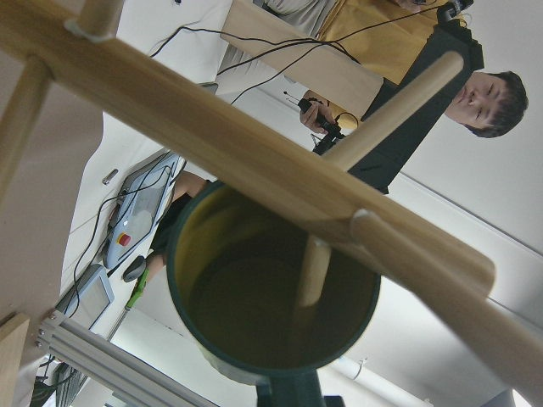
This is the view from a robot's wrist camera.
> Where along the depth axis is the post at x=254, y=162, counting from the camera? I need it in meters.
0.128 meters
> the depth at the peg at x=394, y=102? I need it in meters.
0.154 meters
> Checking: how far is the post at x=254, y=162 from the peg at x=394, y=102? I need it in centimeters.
6.5 centimeters
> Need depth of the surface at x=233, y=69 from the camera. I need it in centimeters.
111.7 centimeters
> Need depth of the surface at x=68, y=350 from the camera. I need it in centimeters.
58.6 centimeters
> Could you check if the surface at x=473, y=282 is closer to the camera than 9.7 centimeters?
No
